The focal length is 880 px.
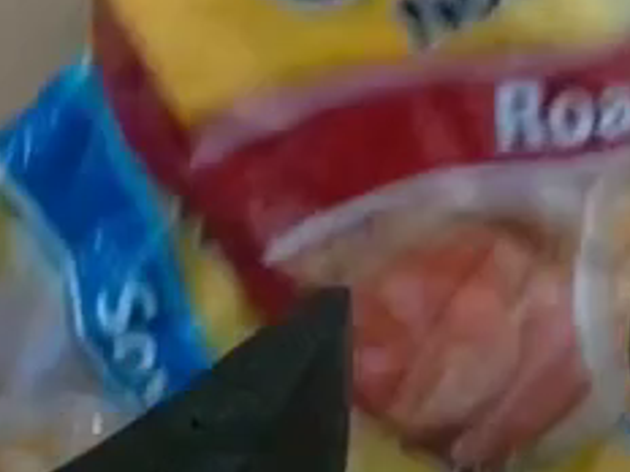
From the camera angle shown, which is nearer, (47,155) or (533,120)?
(533,120)

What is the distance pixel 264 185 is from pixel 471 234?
2.8cm

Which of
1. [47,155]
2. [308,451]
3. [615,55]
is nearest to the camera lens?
[308,451]

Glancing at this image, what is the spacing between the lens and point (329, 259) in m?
0.115

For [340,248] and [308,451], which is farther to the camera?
[340,248]

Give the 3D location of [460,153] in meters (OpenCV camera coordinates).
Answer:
(0.019, -0.011, 0.112)

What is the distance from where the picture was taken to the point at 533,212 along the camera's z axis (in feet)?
0.377

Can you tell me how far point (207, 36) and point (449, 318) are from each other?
0.048 metres

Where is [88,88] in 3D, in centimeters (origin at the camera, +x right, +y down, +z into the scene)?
(-3.2, -2.2, 13.0)

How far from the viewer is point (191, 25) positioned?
111 mm

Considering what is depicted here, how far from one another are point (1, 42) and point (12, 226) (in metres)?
0.044

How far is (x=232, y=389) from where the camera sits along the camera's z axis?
3.10 inches

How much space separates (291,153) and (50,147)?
4.1 centimetres

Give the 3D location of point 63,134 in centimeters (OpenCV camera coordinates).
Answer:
(-3.6, -1.5, 13.2)

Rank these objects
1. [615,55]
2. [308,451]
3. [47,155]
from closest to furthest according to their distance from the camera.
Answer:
1. [308,451]
2. [615,55]
3. [47,155]

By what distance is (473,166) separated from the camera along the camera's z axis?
11.2 centimetres

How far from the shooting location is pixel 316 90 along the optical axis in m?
0.111

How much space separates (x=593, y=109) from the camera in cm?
11.2

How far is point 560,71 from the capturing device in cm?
11.0

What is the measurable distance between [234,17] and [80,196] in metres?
0.040

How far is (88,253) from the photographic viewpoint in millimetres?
135
